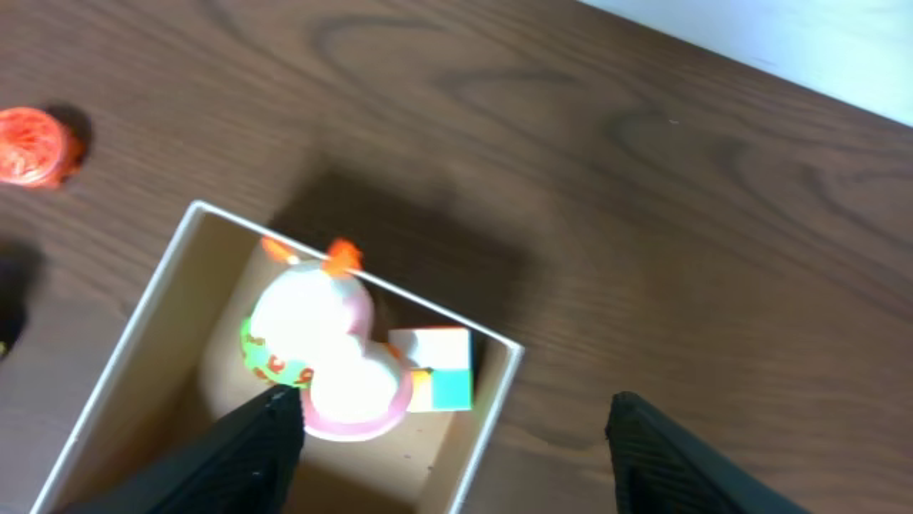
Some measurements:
Q1. How far is the orange ridged disc at column 39, row 147 beyond where the jaws currently end, along the gripper axis? No need to be exact. Reply in plain English.
A1. I'd say 9 inches.

Q2. To get my fingers lined up with the orange ridged disc at column 39, row 147, which way and how far do I move sideways? No need to be exact. Reply in plain English.
A2. My estimate is 11 inches left.

